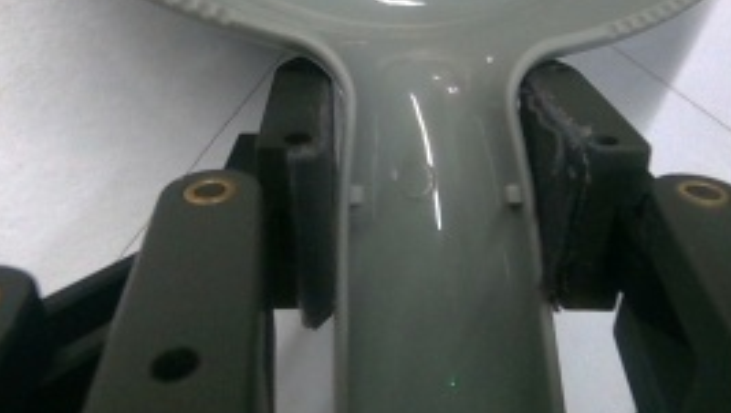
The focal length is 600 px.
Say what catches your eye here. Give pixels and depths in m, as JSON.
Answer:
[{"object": "grey dustpan handle", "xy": [444, 283], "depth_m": 0.087}]

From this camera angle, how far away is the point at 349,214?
90mm

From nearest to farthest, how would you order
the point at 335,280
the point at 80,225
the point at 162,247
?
1. the point at 162,247
2. the point at 335,280
3. the point at 80,225

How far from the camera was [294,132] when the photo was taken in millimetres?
82

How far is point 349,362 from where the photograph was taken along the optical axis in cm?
8.4

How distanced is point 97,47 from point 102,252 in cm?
4.4

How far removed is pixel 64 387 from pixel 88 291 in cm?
1.2

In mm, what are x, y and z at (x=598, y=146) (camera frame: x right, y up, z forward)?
(30, 8, 76)

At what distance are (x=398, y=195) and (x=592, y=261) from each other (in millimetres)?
30

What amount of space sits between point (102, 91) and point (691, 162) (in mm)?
133

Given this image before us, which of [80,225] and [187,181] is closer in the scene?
[187,181]

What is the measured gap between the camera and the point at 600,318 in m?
0.129

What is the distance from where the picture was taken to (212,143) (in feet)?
0.417

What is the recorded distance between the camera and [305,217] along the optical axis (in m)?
0.082

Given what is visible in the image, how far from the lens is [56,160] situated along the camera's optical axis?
0.403 ft

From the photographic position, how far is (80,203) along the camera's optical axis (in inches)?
4.81

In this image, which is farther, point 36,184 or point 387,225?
point 36,184

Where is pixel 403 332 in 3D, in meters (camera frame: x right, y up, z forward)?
(0.005, -0.018, 0.085)
